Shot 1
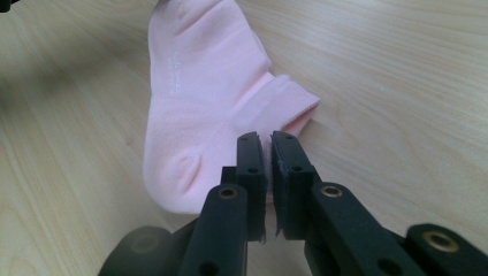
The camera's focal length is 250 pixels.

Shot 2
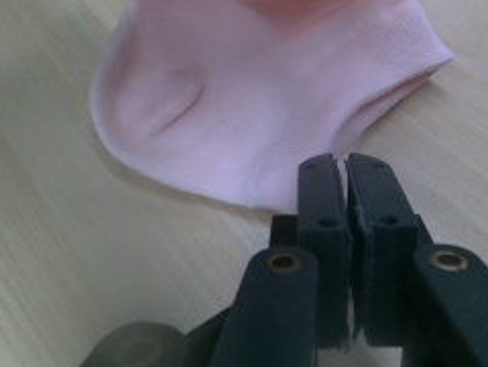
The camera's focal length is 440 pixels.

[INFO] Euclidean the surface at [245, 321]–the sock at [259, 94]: 8 cm
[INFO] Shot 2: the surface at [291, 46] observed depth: 13 cm
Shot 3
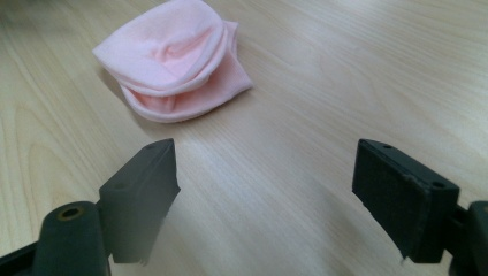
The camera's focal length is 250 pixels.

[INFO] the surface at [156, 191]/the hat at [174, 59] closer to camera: the surface at [156, 191]
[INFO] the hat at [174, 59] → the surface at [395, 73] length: 15 cm
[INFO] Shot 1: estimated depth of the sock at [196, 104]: 16 cm
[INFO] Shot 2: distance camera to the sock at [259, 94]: 12 cm
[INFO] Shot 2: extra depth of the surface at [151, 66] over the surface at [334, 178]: 5 cm
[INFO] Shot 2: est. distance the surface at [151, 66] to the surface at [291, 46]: 4 cm
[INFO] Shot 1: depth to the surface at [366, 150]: 13 cm
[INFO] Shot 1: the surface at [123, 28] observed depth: 26 cm
